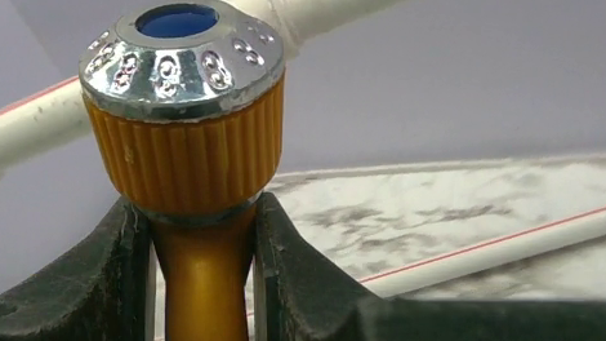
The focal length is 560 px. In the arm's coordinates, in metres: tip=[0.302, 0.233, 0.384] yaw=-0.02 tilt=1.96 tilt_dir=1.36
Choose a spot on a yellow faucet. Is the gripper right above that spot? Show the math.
Yellow faucet: at (187, 136)
Going straight down, the gripper lands: below the picture
Gap right in the picture ≈ 0.017 m
Gap up in the picture ≈ -0.043 m (as if seen from straight overhead; perspective puts the point's pixel above the landing spot)
Picture right, in the arm's axes = (cos(yaw), sin(yaw)) = (cos(-0.02), sin(-0.02)) = (1.000, -0.020)
Picture up, in the arm's axes = (-sin(yaw), cos(yaw)) = (0.020, 1.000)
Move = gap right * picture right + gap up * picture up = 0.017 * (1.000, -0.020) + (-0.043) * (0.020, 1.000) = (0.016, -0.043) m
Target = tip + move = (0.302, 0.233) + (0.016, -0.043) = (0.318, 0.190) m
Length of the move = sqrt(0.016^2 + (-0.043)^2) = 0.046 m
Lined up (within 0.02 m)? 0.046 >= 0.02, so no
